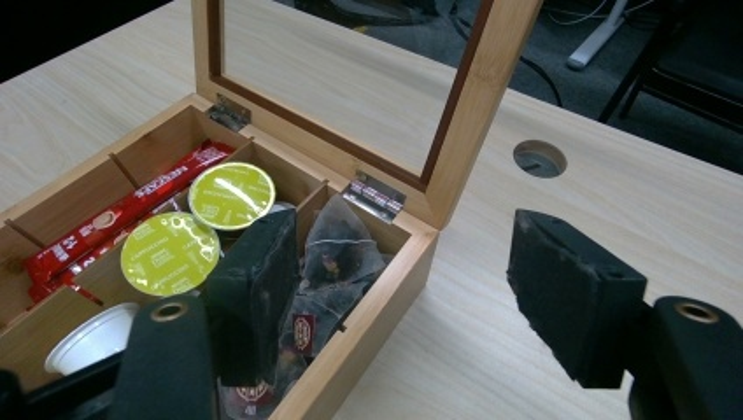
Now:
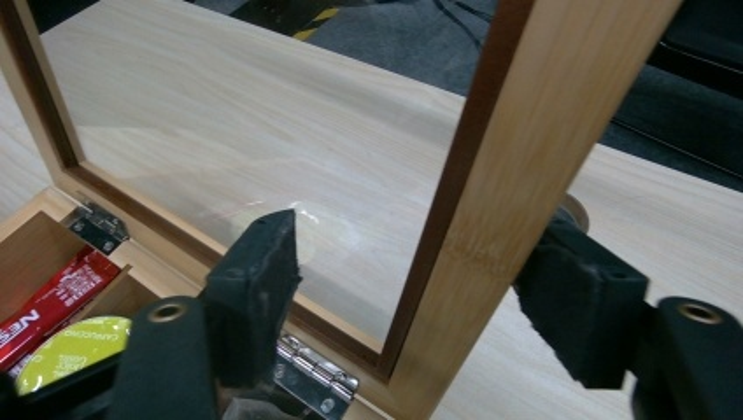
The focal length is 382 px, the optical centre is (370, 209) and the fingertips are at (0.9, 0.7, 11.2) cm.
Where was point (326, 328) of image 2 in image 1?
[388, 163]
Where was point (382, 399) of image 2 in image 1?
[420, 206]
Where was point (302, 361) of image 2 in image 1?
[369, 190]
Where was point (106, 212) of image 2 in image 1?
[236, 105]
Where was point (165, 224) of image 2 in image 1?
[280, 109]
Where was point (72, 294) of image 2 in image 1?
[207, 159]
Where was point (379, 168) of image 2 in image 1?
[406, 117]
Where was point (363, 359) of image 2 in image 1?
[410, 179]
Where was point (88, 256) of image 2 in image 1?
[213, 143]
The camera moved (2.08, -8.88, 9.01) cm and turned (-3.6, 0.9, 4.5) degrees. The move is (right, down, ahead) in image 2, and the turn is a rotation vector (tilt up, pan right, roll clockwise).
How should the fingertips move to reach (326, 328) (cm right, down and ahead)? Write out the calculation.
Match in image 1: (388, 163)
Lens distortion: small
Corrected for the turn = (388, 163) rotated by (3.6, -0.9, -4.5) degrees = (377, 137)
Parallax in y = 137 - 328 = -191 px
Pixels from centre = 137 - 209 = -72 px
Depth = (focal length * move down - pixels from centre * move ahead) / parallax = (382 * (-8.88) - (-72) * 9.01) / (-191) = (-3392.16 - (-648.72)) / (-191) = -2743.44 / (-191) = 14.4 cm
Right of the camera = (x - centre x) * depth / focal length = (326 - 370) * 14.4 / 382 = -1.7 cm
Down from the camera = (y - centre y) * depth / focal length = (328 - 209) * 14.4 / 382 = 4.5 cm
From the fingertips = (right, down, depth) - fingertips = (-1.7, 4.5, 14.4) - (0.9, 0.7, 11.2) = (-2.6, 3.8, 3.2) cm
Between the fingers? no
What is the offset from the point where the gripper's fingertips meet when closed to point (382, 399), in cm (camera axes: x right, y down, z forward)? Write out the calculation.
Match in image 1: (420, 206)
Lens distortion: small
Corrected for the turn = (420, 206) rotated by (3.6, -0.9, -4.5) degrees = (413, 178)
Parallax in y = 178 - 399 = -221 px
Pixels from centre = 178 - 209 = -31 px
Depth = (focal length * move down - pixels from centre * move ahead) / parallax = (382 * (-8.88) - (-31) * 9.01) / (-221) = (-3392.16 - (-279.31)) / (-221) = -3112.85 / (-221) = 14.1 cm
Right of the camera = (x - centre x) * depth / focal length = (382 - 370) * 14.1 / 382 = 0.4 cm
Down from the camera = (y - centre y) * depth / focal length = (399 - 209) * 14.1 / 382 = 7.0 cm
From the fingertips = (right, down, depth) - fingertips = (0.4, 7.0, 14.1) - (0.9, 0.7, 11.2) = (-0.5, 6.3, 2.9) cm
Between the fingers? no
